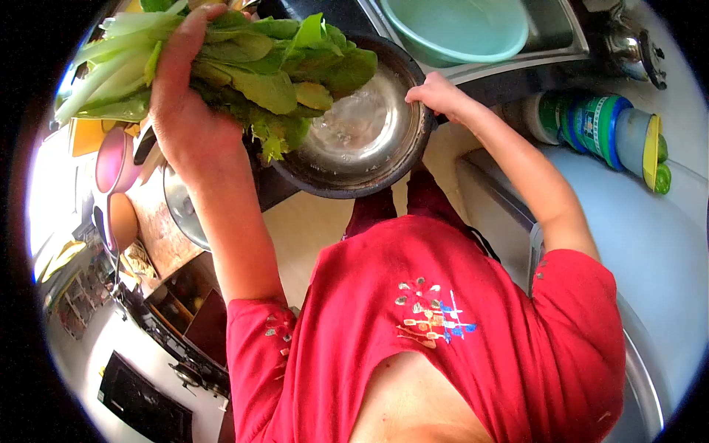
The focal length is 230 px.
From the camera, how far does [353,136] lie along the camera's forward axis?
1.334 feet

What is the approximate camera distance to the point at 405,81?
327 mm

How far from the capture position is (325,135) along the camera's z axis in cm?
40.0

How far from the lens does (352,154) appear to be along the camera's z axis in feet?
1.34

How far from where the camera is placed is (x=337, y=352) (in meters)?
0.17

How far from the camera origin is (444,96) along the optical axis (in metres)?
0.27

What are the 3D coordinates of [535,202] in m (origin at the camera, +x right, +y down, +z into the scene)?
(0.205, -0.031, 0.248)

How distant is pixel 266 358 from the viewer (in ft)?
0.56

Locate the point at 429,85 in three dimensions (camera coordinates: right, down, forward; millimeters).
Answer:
(72, -206, 280)

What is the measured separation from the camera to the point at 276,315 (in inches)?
8.17

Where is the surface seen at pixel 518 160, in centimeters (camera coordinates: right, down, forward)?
(18.0, -8.5, 24.5)

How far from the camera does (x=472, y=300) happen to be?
18.4 centimetres
